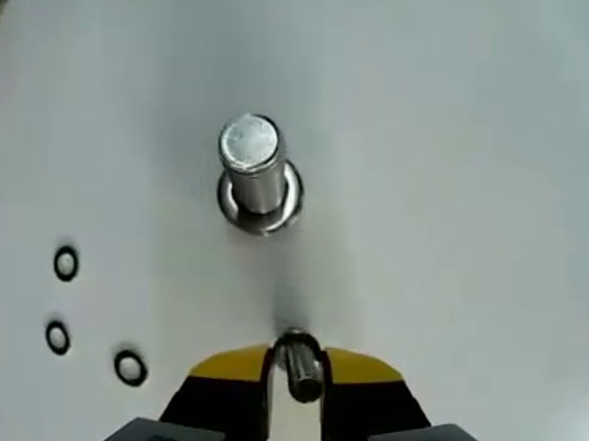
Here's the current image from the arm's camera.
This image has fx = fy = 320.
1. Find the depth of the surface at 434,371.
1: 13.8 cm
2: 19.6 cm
1: 13.8 cm
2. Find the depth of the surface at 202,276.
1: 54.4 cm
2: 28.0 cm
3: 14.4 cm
3: 14.4 cm
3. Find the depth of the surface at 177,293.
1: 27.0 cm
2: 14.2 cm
2: 14.2 cm
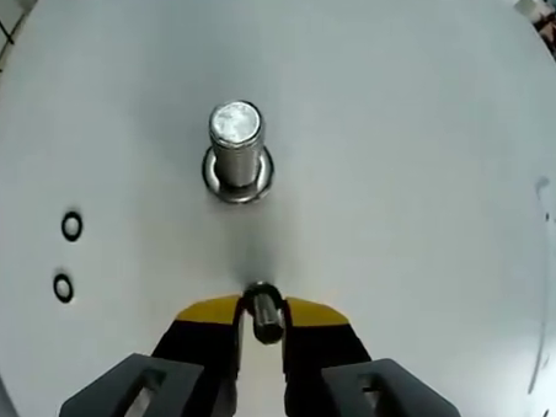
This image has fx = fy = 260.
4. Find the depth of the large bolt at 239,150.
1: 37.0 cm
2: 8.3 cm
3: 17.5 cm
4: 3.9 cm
2: 8.3 cm
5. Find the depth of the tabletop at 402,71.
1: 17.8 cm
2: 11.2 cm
1: 17.8 cm
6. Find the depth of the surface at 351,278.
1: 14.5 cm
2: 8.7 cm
1: 14.5 cm
